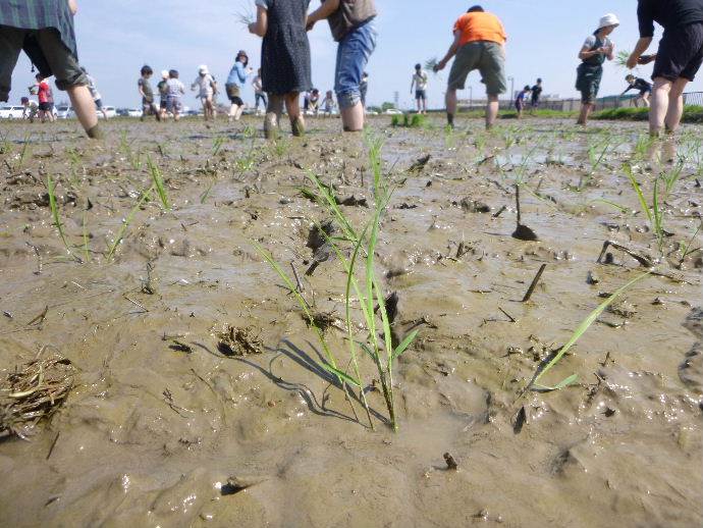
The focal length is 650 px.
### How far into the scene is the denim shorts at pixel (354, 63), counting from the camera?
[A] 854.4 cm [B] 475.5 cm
[B]

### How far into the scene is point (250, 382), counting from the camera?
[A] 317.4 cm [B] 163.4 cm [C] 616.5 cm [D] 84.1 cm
[B]

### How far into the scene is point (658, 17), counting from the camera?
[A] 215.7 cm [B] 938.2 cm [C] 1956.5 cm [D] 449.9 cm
[D]

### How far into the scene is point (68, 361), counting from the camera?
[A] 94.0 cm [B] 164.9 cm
[B]

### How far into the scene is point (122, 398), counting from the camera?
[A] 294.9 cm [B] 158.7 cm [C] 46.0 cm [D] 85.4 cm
[B]

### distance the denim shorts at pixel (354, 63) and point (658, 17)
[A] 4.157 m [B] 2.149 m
[B]

